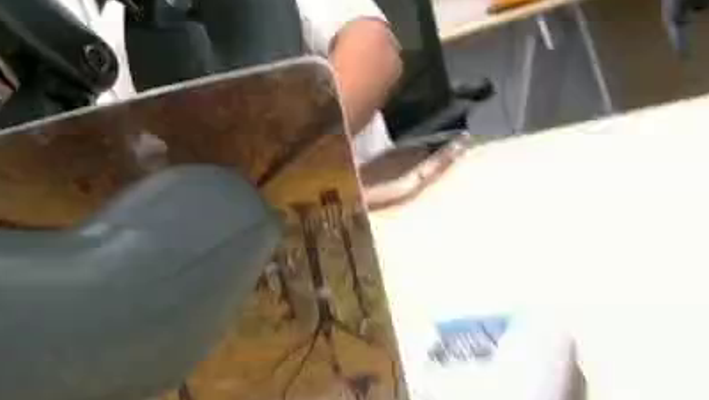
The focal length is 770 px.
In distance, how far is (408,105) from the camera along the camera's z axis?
1218 millimetres

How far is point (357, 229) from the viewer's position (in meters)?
0.13

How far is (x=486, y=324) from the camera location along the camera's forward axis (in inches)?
7.25

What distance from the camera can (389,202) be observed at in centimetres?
49.8

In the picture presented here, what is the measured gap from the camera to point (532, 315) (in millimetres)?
182

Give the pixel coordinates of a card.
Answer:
(264,291)
